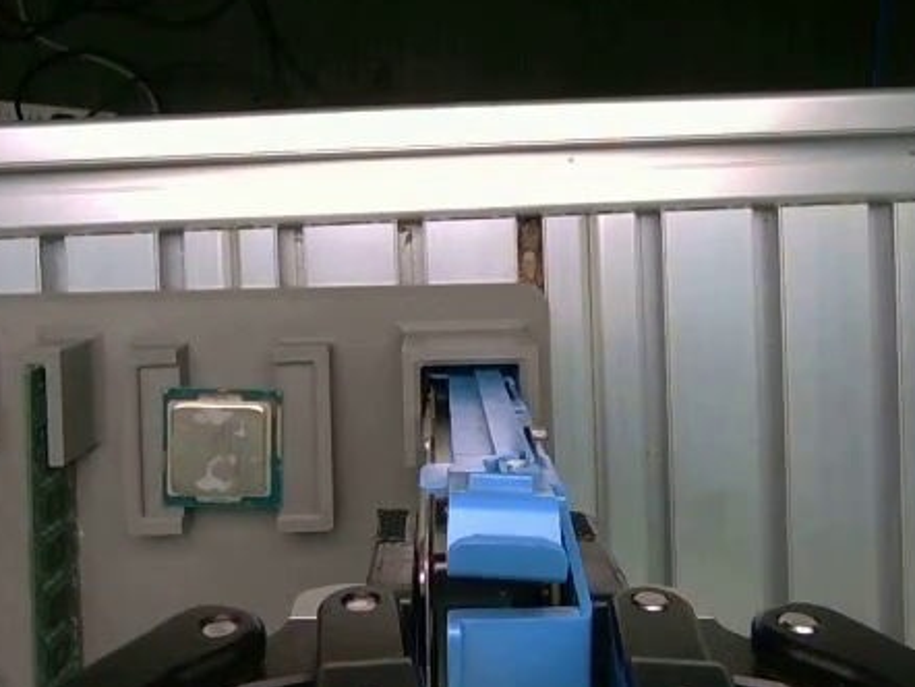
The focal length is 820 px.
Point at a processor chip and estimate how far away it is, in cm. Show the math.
Position in the image: (222, 452)
Opposite edges: (166, 447), (276, 447)
Size in the image = 276 - 166 = 110 px
Real size ≈ 3.4 cm
Distance = focal length × real size / size in the image = 820 × 3.4 / 110 = 25.3 cm
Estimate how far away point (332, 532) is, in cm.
26.3
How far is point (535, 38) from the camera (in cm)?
109.7
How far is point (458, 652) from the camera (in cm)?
11.1
